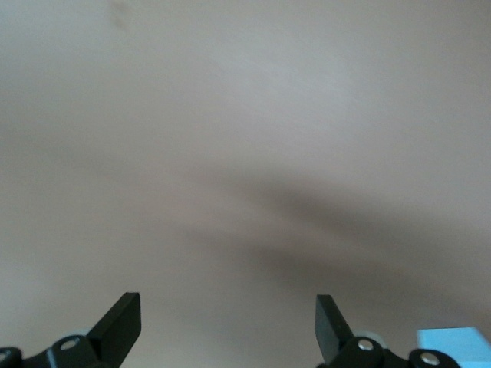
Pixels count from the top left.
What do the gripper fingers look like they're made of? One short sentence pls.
They look like black plastic with metal screws.
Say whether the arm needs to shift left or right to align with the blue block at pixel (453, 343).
right
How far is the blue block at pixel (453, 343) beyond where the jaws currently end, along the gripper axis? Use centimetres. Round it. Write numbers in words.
eighteen centimetres
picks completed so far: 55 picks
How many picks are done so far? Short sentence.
55 picks are done so far.
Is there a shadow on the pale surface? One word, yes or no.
Yes
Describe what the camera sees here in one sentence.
Two black gripper fingers poke in at the bottom over a plain, pale greyish surface with a soft shadow, and a light blue object is partly visible in the bottom right corner.
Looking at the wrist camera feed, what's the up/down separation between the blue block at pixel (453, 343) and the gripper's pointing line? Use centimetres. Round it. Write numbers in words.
fifteen centimetres down
